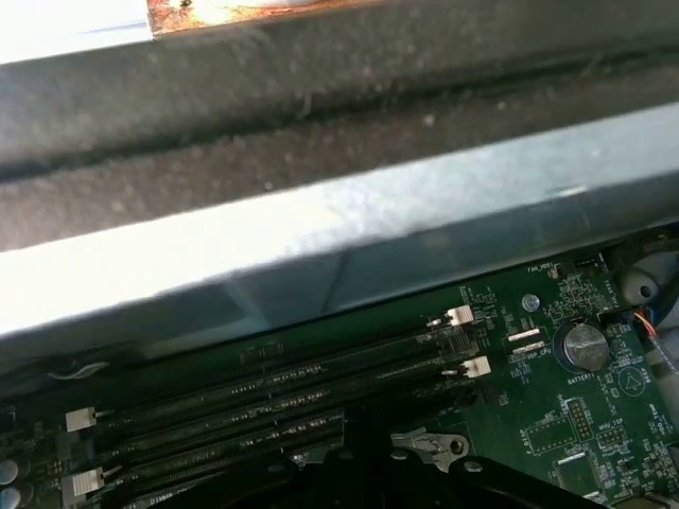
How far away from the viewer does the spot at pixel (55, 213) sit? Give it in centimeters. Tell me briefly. The depth is 2.8 cm.
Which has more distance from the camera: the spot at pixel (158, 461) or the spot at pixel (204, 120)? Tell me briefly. The spot at pixel (158, 461) is the more distant one.
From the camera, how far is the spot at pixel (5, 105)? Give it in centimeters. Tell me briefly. Estimated at 2.8 cm.
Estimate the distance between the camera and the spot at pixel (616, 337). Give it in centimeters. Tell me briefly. That's 18.6 cm.
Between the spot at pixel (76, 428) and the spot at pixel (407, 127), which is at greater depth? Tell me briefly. Looks like the spot at pixel (76, 428).
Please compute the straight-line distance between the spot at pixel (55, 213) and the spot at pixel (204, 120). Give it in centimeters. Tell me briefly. approx 1.2 cm
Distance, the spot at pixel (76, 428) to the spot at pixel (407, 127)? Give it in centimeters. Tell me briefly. I get 15.9 cm.
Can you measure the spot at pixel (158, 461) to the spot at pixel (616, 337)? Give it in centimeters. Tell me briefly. Best guess: 19.9 cm.
